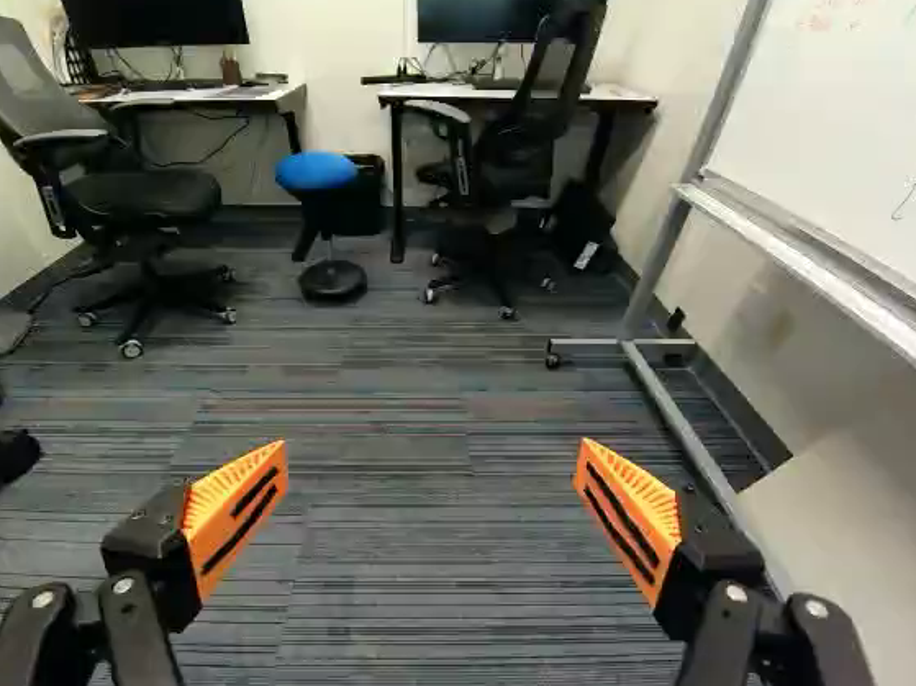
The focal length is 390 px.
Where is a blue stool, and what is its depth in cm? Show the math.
Position in the image: (320, 180)
Edges: (316, 153), (325, 300)
Span in pixels = √((325 - 316)² + (300 - 153)²) = 147 px
Real span ≈ 59.4 cm
Depth = focal length × real span / span in pixels = 390 × 59.4 / 147 = 157.6 cm
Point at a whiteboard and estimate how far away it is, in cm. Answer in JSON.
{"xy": [826, 128], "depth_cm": 71.5}
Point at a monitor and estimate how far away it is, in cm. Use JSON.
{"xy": [128, 0], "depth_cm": 169.4}
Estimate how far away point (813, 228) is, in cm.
74.9
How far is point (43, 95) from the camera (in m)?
1.261
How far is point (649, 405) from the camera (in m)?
1.357
